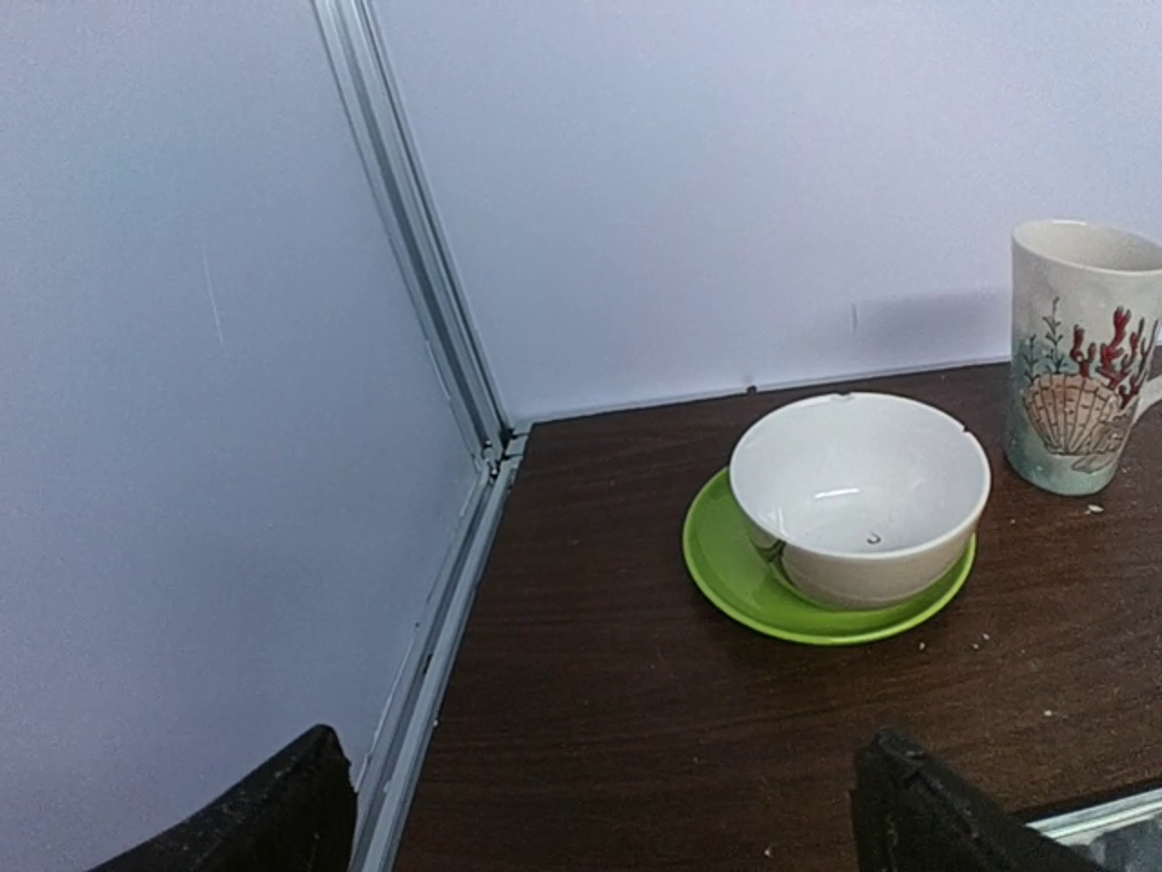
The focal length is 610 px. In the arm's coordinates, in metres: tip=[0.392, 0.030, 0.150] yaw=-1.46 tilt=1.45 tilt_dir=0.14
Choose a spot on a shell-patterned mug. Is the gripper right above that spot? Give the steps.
Shell-patterned mug: at (1086, 280)
Going straight down, the gripper lands: below the image
Offset right in the image ≈ 0.230 m
Offset up in the image ≈ 0.173 m
Image right, in the arm's axes = (cos(yaw), sin(yaw)) = (cos(-1.46), sin(-1.46)) = (0.111, -0.994)
Image up, in the arm's axes = (-sin(yaw), cos(yaw)) = (0.994, 0.111)
Move = offset right * image right + offset up * image up = 0.230 * (0.111, -0.994) + 0.173 * (0.994, 0.111) = (0.197, -0.209) m
New position = tip + move = (0.392, 0.030) + (0.197, -0.209) = (0.589, -0.179) m
Distance to move = sqrt(0.197^2 + (-0.209)^2) = 0.287 m
Lined up (within 0.02 m)? 0.287 >= 0.02, so no
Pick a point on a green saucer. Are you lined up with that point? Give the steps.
Green saucer: at (736, 580)
Going straight down, the gripper lands: below the image
Offset right in the image ≈ 0.040 m
Offset up in the image ≈ 0.165 m
Image right, in the arm's axes = (cos(yaw), sin(yaw)) = (cos(-1.46), sin(-1.46)) = (0.111, -0.994)
Image up, in the arm's axes = (-sin(yaw), cos(yaw)) = (0.994, 0.111)
Move = offset right * image right + offset up * image up = 0.040 * (0.111, -0.994) + 0.165 * (0.994, 0.111) = (0.168, -0.021) m
New position = tip + move = (0.392, 0.030) + (0.168, -0.021) = (0.560, 0.009) m
Distance to move = sqrt(0.168^2 + (-0.021)^2) = 0.169 m
Lined up (within 0.02 m)? 0.169 >= 0.02, so no
